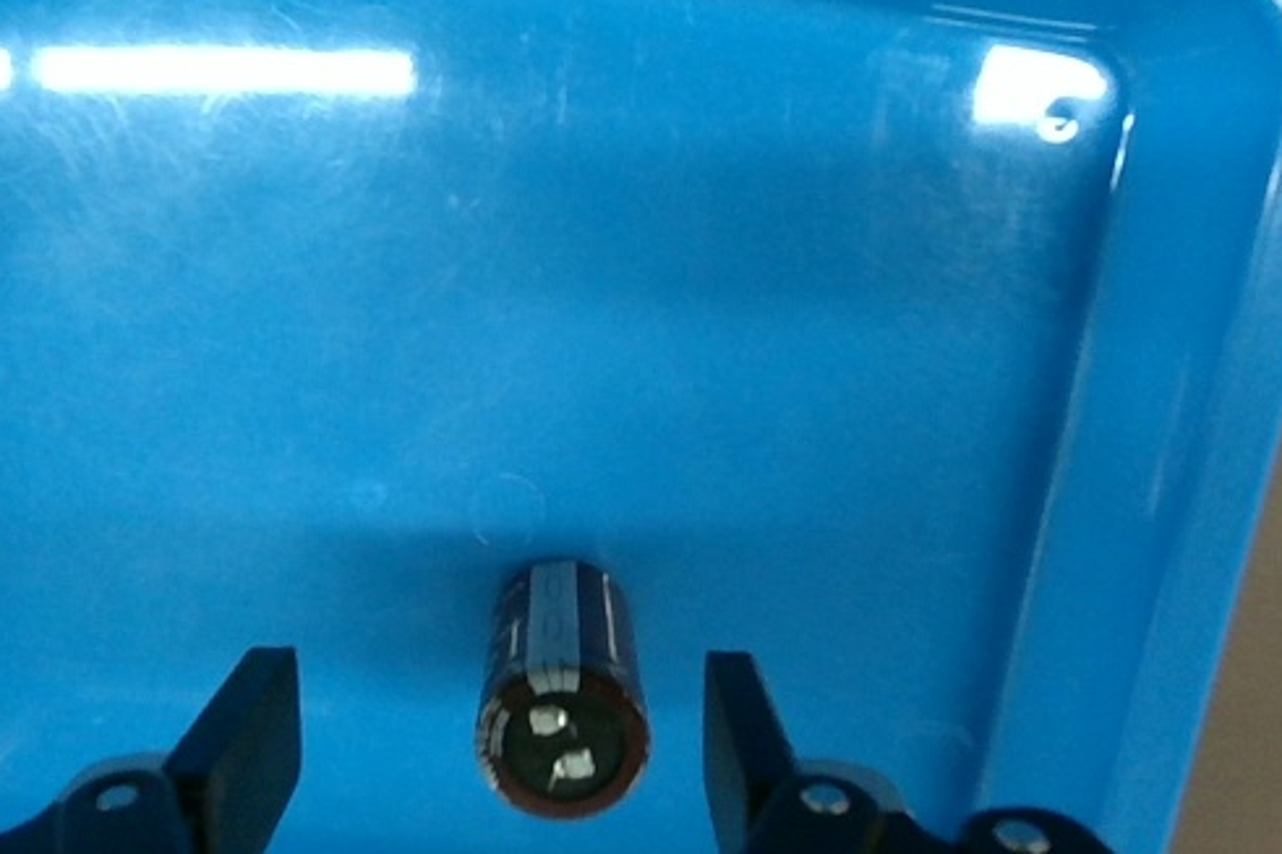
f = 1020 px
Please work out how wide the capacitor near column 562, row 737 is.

~2.7 centimetres

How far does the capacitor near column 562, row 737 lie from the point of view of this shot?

~17.1 centimetres

